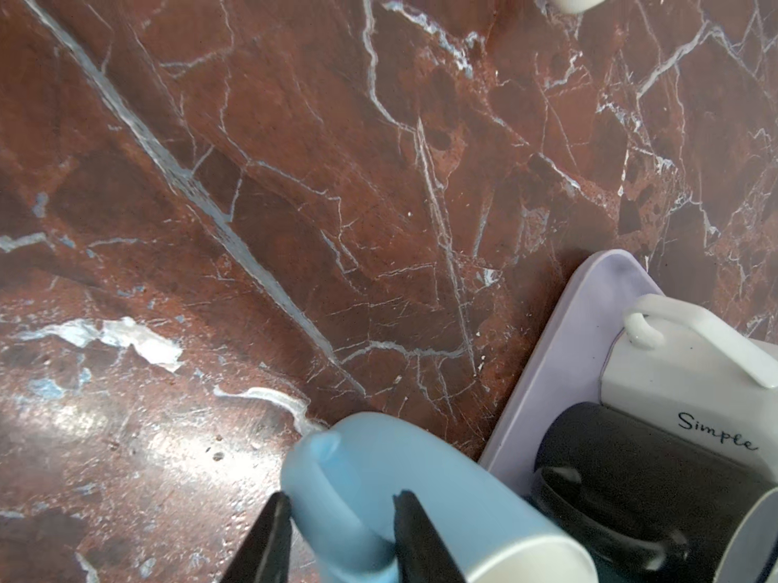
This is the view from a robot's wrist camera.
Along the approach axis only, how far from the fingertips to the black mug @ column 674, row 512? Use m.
0.053
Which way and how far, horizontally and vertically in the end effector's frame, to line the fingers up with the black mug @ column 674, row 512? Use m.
right: 0.169; down: 0.077
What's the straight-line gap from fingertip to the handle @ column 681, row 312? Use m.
0.220
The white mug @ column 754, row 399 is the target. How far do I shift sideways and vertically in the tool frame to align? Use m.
right: 0.216; down: 0.032
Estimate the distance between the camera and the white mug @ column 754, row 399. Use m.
0.183
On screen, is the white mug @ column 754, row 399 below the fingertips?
no
